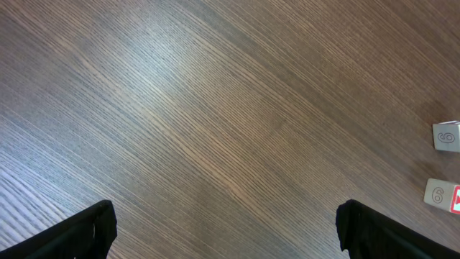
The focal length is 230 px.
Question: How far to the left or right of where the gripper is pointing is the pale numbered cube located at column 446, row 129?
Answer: right: 23.8 centimetres

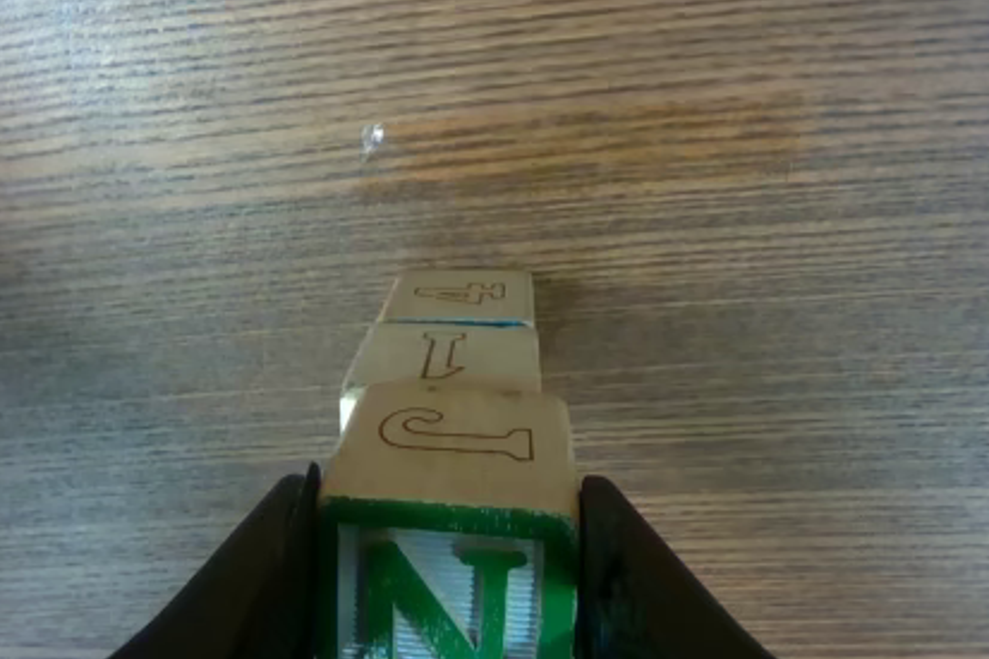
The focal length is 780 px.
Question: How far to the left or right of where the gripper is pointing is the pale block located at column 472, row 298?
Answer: right: 0.5 centimetres

